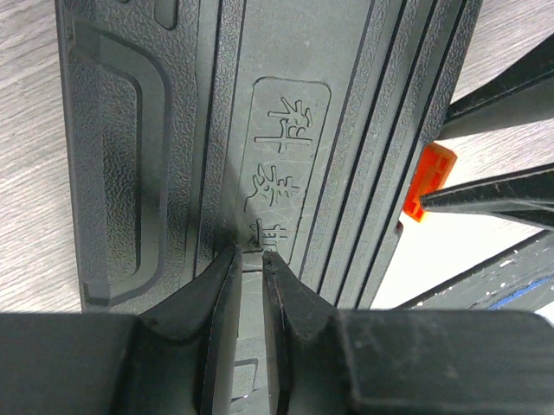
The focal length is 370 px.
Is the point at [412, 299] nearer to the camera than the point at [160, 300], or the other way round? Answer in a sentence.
Comparing the point at [160, 300] and the point at [412, 299], the smaller distance from the camera belongs to the point at [160, 300].
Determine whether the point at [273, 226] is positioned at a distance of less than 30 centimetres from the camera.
Yes
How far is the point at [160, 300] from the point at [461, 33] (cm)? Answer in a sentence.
Measured in 3D, the distance from the point at [160, 300] to the point at [461, 33] is 14.6 centimetres.
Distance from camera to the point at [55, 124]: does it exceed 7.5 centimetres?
Yes
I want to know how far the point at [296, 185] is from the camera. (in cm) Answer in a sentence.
The range from the camera to the point at [296, 185] is 14.1 centimetres.
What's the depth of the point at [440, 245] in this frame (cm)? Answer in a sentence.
The point at [440, 245] is at a depth of 30.2 centimetres.
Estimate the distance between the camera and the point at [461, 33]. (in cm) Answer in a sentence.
The point at [461, 33] lies at roughly 13.4 centimetres from the camera.
